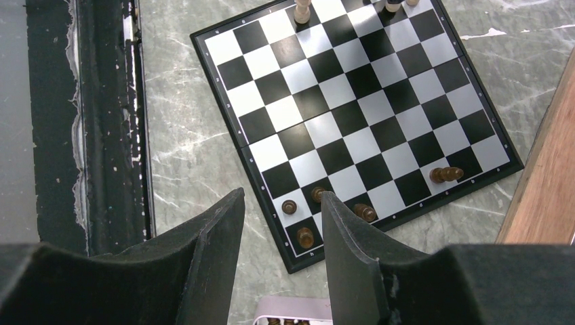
sideways alignment to the board at pixel [354, 101] (cm; count right as positive): +7.2
finger-to-plank gap (cm): 32.4
the board at pixel [354, 101] distance along gripper axis (cm): 17.5
